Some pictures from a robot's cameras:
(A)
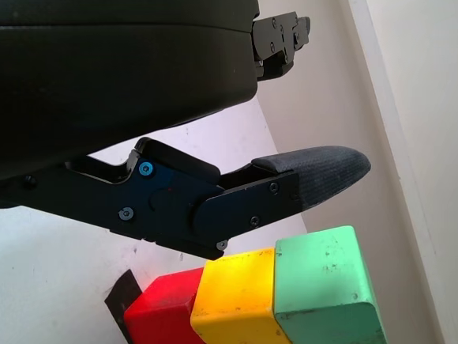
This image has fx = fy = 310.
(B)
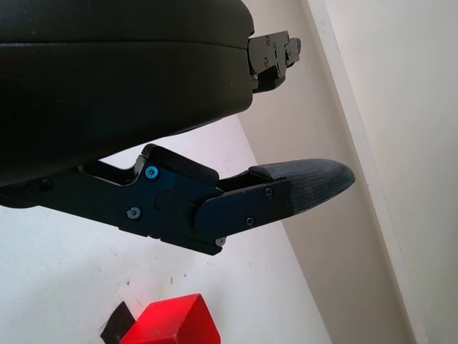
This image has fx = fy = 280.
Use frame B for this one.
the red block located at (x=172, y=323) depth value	0.163 m
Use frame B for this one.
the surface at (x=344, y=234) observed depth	0.549 m
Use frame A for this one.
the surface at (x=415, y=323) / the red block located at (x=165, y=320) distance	0.647 m
